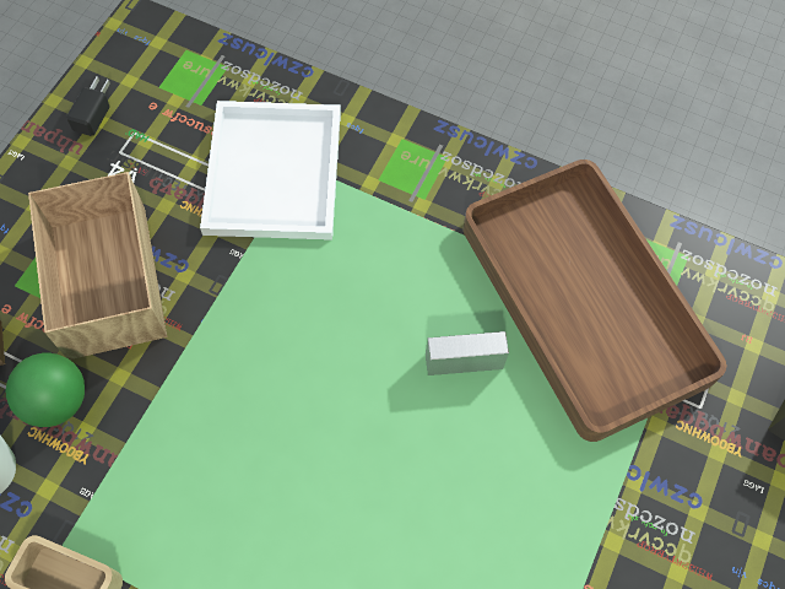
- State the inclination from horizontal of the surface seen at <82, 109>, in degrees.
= 0
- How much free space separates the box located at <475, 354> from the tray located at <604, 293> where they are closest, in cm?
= 2.6
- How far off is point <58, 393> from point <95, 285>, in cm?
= 14.2
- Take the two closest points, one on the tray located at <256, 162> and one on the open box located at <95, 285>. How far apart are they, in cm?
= 5.2
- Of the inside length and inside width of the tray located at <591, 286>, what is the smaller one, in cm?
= 14.0
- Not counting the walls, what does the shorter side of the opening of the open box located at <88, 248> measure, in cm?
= 9.2
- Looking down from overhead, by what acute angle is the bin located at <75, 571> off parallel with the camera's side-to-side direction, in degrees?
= 21
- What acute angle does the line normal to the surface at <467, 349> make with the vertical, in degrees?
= 1
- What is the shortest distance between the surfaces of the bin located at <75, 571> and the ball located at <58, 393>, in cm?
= 9.7
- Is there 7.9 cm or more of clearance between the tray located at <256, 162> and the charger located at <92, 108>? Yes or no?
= Yes.
